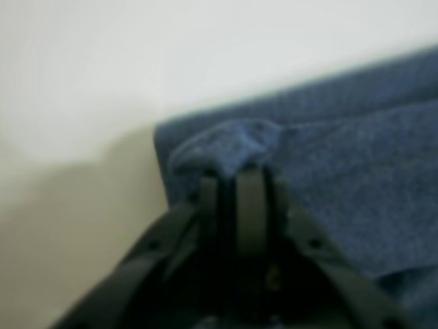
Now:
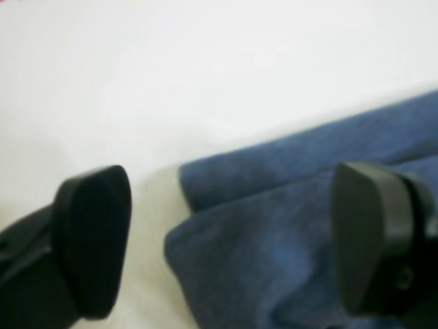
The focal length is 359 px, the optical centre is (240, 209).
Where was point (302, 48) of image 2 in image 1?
out of view
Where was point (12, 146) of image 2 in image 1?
out of view
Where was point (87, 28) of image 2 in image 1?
out of view
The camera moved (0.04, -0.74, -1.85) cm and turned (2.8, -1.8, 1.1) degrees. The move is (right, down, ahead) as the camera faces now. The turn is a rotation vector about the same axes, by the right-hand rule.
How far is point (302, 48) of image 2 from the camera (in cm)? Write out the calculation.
Same point in image 1: out of view, so can't triangulate
Estimated depth: about 17.9 cm
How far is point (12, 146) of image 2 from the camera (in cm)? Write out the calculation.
Same point in image 1: out of view, so can't triangulate
Estimated depth: about 20.7 cm
